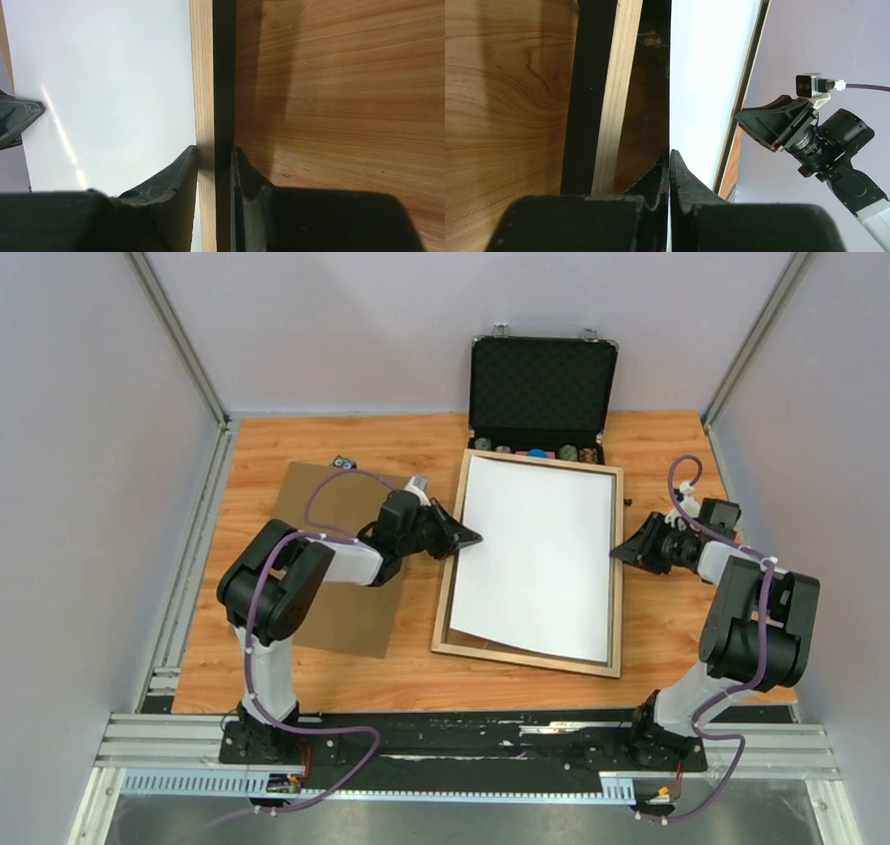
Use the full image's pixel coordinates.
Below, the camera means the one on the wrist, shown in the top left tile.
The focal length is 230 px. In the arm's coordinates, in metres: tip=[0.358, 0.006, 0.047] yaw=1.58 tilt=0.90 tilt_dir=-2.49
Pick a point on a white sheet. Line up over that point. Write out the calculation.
White sheet: pixel (105, 79)
Spot straight below the gripper: (240, 140)
Error right in the image ~ -0.143 m
Error up in the image ~ 0.048 m
Image right, in the arm's axes = (cos(yaw), sin(yaw)) = (cos(1.58), sin(1.58)) = (-0.009, 1.000)
Image up, in the arm's axes = (-sin(yaw), cos(yaw)) = (-1.000, -0.009)
Move = error right * image right + error up * image up = -0.143 * (-0.009, 1.000) + 0.048 * (-1.000, -0.009) = (-0.047, -0.143) m
Target = tip + move = (0.358, 0.006) + (-0.047, -0.143) = (0.311, -0.137) m
Length of the move = sqrt((-0.047)**2 + (-0.143)**2) = 0.151 m
Lined up before the move (within 0.02 m)? 0.151 >= 0.02, so no
